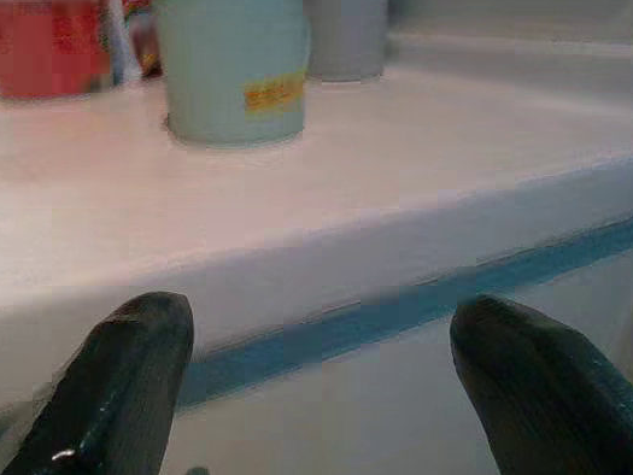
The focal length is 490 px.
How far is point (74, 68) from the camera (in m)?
0.420
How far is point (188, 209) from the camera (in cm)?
18.8
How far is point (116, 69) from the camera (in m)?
0.503
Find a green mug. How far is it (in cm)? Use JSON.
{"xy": [234, 58], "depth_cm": 24.2}
